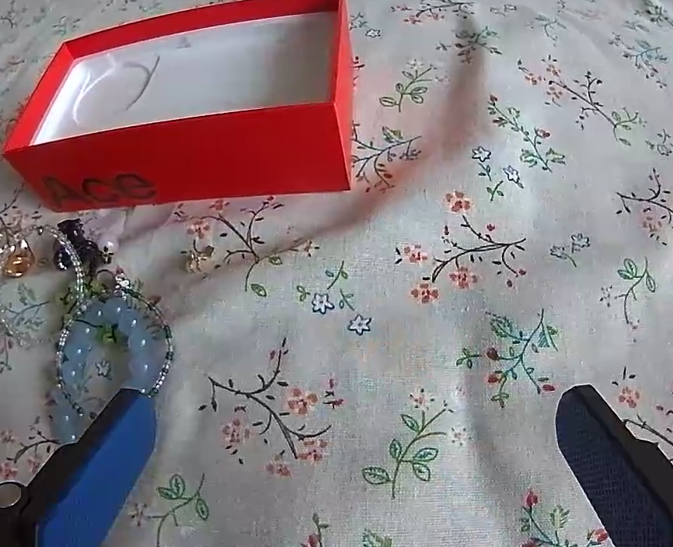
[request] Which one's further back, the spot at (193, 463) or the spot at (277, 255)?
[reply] The spot at (277, 255)
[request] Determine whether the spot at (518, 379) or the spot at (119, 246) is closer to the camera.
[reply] The spot at (518, 379)
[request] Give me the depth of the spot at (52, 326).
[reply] 21.0cm
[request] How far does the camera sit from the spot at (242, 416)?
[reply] 17.9cm
